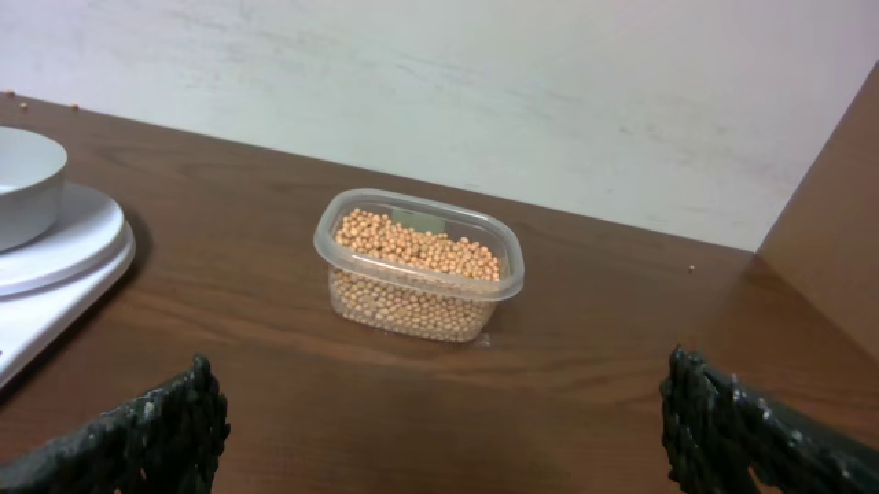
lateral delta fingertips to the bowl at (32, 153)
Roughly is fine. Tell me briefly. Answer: 28 centimetres to the left, approximately.
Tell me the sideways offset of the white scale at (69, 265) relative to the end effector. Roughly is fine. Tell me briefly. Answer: 23 centimetres to the left, more or less.
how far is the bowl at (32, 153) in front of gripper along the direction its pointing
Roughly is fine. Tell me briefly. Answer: 23 centimetres from the fingertips.
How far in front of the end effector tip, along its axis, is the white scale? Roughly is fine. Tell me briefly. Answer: Around 17 centimetres forward.
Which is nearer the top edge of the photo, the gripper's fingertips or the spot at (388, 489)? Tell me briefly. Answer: The gripper's fingertips are closer to the top edge than the spot at (388, 489).
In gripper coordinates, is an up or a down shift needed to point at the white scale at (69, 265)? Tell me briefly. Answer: Move the gripper down.
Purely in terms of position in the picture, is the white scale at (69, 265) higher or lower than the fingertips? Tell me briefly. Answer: In the picture, the white scale at (69, 265) appears higher than the fingertips.
